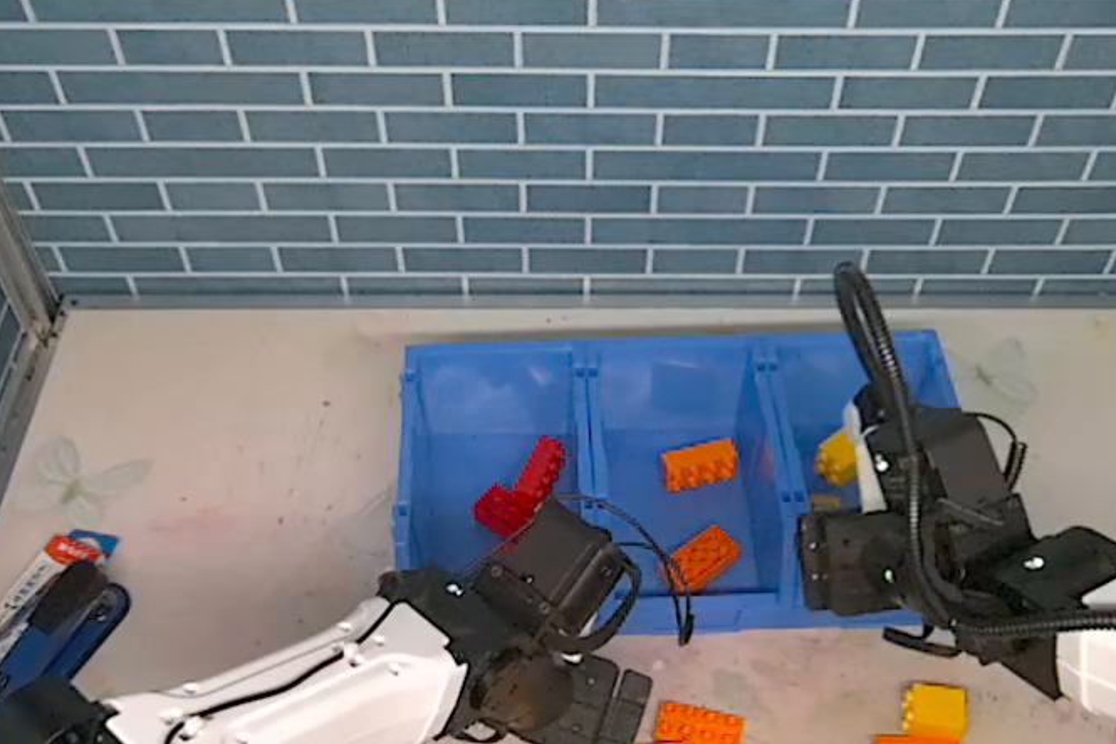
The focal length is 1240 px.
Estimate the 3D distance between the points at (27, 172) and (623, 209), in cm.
56.4
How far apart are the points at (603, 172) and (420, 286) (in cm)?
24.1
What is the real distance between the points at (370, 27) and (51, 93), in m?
0.299
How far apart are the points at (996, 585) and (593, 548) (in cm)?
22.0
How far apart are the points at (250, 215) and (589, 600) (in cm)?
65.5
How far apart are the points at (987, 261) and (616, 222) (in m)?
0.382
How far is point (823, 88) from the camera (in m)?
1.092
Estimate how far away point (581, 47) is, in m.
1.054
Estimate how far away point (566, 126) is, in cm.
111.4
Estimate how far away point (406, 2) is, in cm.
102.0
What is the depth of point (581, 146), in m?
1.137
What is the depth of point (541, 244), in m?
1.229
